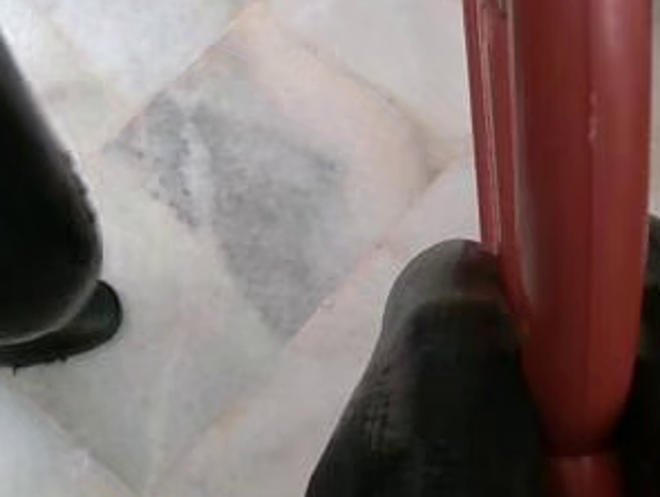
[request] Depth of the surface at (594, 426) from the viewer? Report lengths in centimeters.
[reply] Approx. 6.1 cm.
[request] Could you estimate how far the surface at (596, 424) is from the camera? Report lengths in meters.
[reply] Approx. 0.061 m.
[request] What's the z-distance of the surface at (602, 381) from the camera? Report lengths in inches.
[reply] Approx. 2.4 in.
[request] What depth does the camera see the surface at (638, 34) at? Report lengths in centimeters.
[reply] Approx. 5.8 cm.
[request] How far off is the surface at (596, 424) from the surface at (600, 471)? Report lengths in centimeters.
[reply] Approx. 0.3 cm.
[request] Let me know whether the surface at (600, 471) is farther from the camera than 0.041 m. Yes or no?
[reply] Yes.
